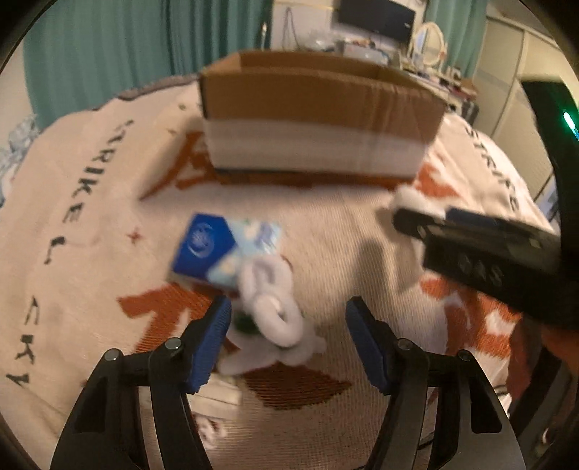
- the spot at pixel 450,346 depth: 115 mm
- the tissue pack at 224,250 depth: 145 mm
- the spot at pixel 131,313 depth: 135 mm
